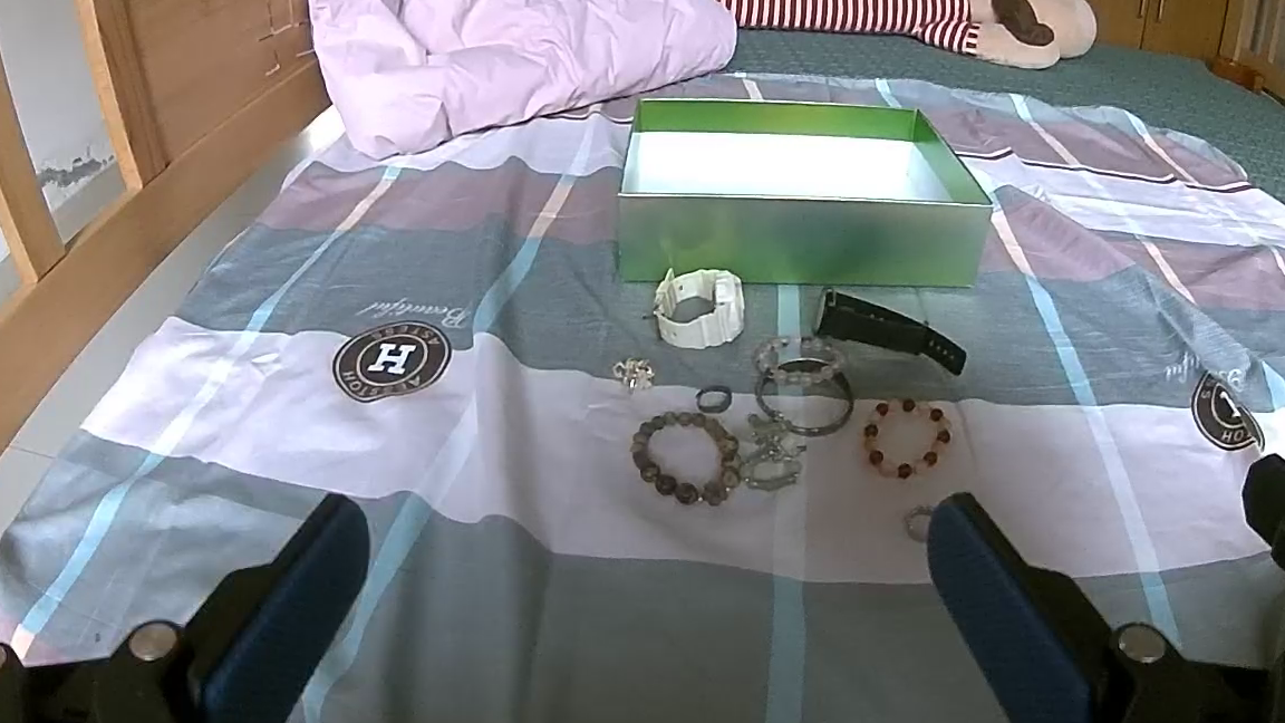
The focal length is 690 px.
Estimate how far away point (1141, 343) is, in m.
0.423
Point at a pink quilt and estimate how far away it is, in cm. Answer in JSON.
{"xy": [523, 27], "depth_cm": 74.4}
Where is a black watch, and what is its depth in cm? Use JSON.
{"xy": [892, 333], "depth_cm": 42.6}
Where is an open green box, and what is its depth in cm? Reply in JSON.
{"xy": [800, 234], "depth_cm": 46.6}
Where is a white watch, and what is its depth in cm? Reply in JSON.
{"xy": [696, 309], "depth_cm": 46.7}
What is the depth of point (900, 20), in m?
1.092
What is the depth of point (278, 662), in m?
0.073
